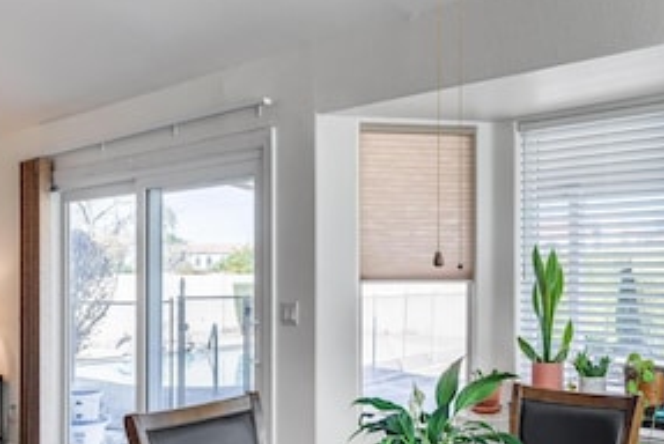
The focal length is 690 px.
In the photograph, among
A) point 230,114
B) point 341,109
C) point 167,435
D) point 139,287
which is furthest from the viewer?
point 139,287

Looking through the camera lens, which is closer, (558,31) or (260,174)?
(558,31)

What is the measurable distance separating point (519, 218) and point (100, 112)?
2906 millimetres

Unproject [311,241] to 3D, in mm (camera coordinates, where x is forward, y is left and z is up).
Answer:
(3291, 77, -102)

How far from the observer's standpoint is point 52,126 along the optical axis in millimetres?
5251

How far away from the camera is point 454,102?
9.90ft

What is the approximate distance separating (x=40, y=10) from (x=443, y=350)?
249 centimetres

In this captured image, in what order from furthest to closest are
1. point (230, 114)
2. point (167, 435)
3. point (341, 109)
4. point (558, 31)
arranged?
point (230, 114) > point (341, 109) > point (558, 31) > point (167, 435)

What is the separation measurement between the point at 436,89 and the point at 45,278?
3425 millimetres

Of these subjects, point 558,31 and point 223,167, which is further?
point 223,167

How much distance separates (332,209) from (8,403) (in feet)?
11.6

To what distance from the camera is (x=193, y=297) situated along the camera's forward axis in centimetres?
425

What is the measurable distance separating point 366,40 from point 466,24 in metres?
0.51

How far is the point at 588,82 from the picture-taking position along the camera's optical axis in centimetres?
262

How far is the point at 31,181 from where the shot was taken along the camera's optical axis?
5.24 metres

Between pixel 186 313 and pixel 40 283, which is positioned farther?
pixel 40 283

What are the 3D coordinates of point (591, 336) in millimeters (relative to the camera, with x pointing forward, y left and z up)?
(2930, -1177, -517)

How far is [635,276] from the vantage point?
2.81m

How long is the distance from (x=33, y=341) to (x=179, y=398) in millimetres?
1382

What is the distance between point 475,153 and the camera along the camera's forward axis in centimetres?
330

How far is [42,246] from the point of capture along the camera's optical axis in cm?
516

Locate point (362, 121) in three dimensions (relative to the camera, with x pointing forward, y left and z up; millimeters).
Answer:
(3381, -167, 471)

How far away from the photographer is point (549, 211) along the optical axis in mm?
3114
